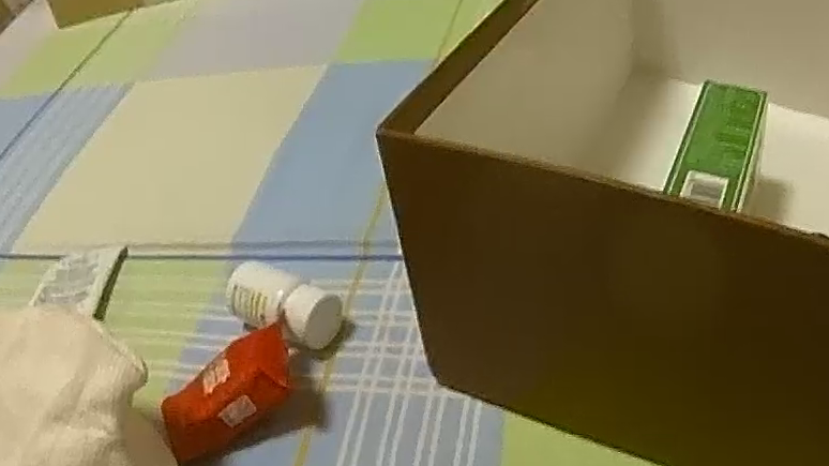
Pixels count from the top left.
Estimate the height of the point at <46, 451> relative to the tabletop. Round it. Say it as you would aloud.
Two inches.
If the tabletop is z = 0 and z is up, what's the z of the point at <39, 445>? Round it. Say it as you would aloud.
Two inches.
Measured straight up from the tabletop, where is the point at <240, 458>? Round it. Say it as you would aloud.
Zero inches.
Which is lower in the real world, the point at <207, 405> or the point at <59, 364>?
The point at <207, 405>.
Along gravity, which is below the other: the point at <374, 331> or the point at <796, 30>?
The point at <374, 331>.
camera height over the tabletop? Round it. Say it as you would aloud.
Ten inches.
